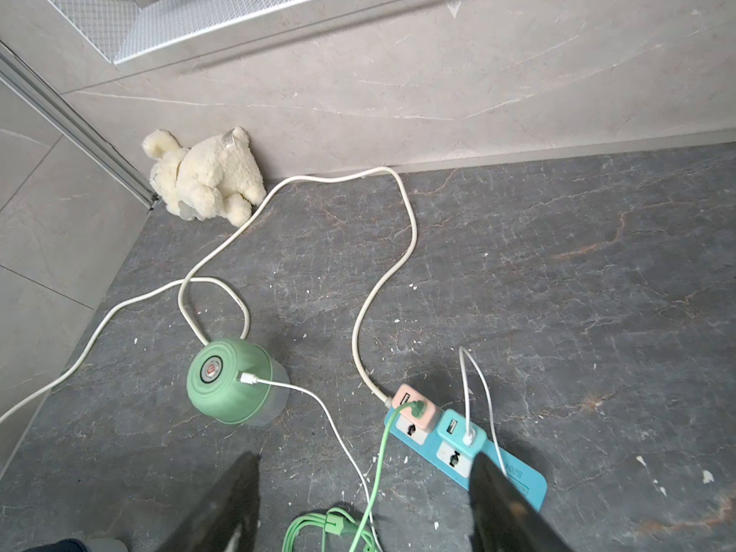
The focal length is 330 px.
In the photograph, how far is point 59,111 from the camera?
0.64m

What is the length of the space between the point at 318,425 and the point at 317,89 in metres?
0.46

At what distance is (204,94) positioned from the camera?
564 millimetres

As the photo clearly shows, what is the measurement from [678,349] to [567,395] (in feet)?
0.40

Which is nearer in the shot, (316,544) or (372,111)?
(316,544)

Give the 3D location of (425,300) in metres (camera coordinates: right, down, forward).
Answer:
(0.079, 0.032, 0.449)

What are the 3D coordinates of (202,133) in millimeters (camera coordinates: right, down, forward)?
(-321, -256, 634)

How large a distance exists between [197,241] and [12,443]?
1.496 ft

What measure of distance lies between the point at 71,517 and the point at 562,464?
62.8cm

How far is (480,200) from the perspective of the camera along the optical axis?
1.658 feet

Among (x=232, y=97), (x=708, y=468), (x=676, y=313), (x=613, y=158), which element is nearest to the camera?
(x=708, y=468)

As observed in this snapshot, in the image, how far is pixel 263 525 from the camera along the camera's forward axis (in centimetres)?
7.6

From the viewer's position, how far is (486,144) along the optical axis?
533mm

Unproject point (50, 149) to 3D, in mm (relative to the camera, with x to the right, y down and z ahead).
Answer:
(-622, -231, 640)

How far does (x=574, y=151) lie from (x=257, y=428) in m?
0.60

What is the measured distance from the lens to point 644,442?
0.31 metres

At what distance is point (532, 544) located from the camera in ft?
0.20

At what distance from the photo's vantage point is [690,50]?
1.262ft

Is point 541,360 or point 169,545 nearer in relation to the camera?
point 169,545

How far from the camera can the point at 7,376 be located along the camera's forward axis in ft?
1.92

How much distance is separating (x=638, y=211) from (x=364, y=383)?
414 millimetres

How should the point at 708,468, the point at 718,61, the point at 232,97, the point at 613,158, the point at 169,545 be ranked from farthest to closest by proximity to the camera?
the point at 232,97 > the point at 613,158 > the point at 718,61 > the point at 708,468 > the point at 169,545

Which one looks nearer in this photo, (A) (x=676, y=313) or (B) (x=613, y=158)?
(A) (x=676, y=313)
